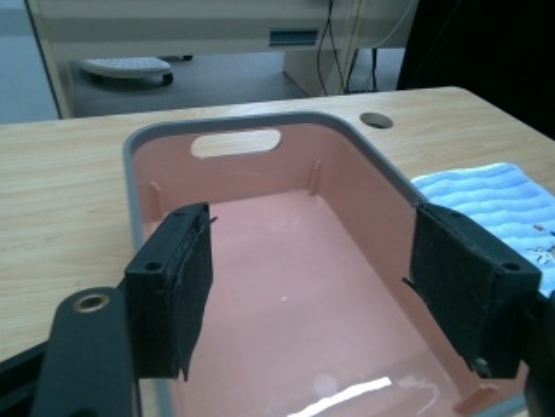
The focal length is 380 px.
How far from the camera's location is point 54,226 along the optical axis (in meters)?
0.325

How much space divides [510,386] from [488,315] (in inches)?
7.15

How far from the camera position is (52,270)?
0.291 metres

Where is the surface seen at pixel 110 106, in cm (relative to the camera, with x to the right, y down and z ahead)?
(-73.8, -44.7, 164.3)

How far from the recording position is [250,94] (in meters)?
1.883

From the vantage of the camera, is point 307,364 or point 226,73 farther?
point 226,73

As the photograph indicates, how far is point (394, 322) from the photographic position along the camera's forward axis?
28.7 centimetres

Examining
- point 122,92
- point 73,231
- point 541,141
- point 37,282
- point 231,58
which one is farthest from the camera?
point 231,58

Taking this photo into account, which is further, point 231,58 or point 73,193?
point 231,58

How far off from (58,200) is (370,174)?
11.29 inches

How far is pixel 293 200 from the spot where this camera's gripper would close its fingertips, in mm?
272

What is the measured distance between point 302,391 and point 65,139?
37.5 centimetres

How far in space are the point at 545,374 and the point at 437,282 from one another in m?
0.028

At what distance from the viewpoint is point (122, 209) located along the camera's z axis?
351 mm

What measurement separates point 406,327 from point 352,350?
0.049 m

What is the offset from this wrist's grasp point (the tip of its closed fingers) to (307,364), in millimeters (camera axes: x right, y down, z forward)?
(12, 103, 144)

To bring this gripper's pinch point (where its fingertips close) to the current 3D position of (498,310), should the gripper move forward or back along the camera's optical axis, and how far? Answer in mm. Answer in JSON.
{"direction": "back", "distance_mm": 42}

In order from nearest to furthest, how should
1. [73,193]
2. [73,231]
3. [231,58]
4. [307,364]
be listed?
[307,364] → [73,231] → [73,193] → [231,58]

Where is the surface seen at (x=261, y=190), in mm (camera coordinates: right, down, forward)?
(-17, -18, 378)

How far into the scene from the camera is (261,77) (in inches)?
81.00

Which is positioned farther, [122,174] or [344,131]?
[122,174]

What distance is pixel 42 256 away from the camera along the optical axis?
29.9 cm

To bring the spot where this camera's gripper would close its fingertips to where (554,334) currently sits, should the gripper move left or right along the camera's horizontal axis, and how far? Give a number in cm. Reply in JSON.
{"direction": "right", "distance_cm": 3.5}

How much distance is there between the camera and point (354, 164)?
13.05 inches

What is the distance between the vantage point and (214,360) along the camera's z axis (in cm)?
24.9

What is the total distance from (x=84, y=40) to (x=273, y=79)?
1.048 m

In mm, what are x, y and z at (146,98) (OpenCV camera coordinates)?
(-607, -510, 1732)
